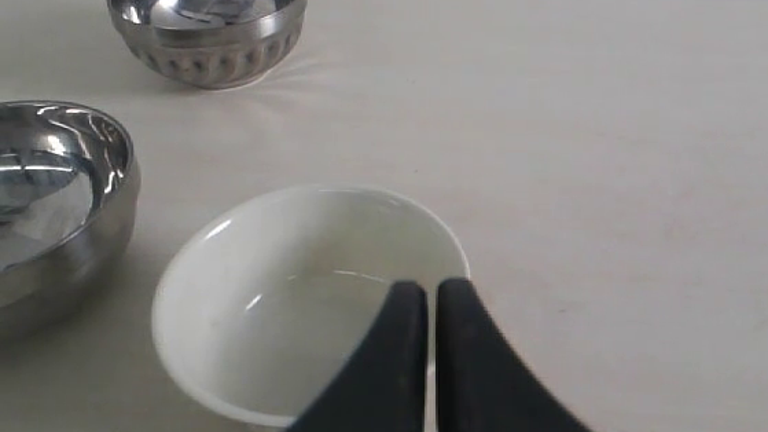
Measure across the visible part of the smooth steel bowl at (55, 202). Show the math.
True size ≈ 10.8 cm
Edges: (70, 102), (70, 312)
Size in the image = 312 − 102 = 210 px
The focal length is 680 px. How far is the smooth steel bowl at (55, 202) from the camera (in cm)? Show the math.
Distance from the camera = focal length × true size / size in the image = 680 × 10.8 / 210 = 35.0 cm
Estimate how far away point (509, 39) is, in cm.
58.2
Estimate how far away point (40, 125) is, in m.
0.35
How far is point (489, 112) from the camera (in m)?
0.49
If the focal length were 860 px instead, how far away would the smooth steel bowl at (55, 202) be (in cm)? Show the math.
Distance from the camera = focal length × true size / size in the image = 860 × 10.8 / 210 = 44.2 cm
